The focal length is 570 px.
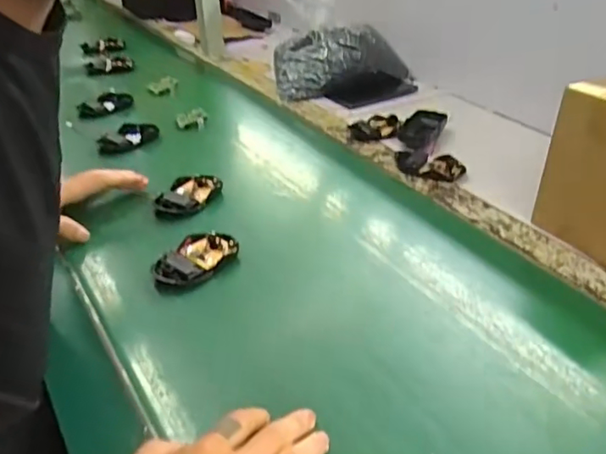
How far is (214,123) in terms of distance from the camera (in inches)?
37.45

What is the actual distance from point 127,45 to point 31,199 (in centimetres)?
106.6

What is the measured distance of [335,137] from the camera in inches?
34.32

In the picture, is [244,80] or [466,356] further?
[244,80]

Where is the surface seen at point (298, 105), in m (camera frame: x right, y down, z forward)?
(-0.007, -0.211, 0.991)

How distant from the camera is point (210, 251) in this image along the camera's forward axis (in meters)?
0.613

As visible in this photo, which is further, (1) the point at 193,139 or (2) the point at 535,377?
(1) the point at 193,139

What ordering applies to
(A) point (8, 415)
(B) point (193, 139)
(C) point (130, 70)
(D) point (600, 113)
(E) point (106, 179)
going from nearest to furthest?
(A) point (8, 415)
(D) point (600, 113)
(E) point (106, 179)
(B) point (193, 139)
(C) point (130, 70)

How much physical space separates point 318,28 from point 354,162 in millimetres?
373

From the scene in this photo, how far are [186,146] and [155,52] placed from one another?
54.1cm

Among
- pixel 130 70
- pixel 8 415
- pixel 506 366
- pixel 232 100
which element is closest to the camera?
pixel 8 415

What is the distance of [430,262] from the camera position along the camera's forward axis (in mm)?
599

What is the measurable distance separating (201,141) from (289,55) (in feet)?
0.877

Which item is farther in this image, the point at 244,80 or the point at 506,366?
the point at 244,80

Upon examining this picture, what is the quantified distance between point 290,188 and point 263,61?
20.72 inches

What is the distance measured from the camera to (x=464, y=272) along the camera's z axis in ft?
1.921

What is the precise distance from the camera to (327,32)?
3.393 feet

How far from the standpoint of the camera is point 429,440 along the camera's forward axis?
41.8 centimetres

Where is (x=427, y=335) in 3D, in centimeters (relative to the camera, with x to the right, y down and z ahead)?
(11.1, 9.7, 50.1)

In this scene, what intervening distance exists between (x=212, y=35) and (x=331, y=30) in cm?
30.5

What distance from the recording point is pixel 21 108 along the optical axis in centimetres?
38.0

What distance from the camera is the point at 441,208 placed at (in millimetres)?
682

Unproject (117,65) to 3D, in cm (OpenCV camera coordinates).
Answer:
(-38.4, -33.6, 121.2)
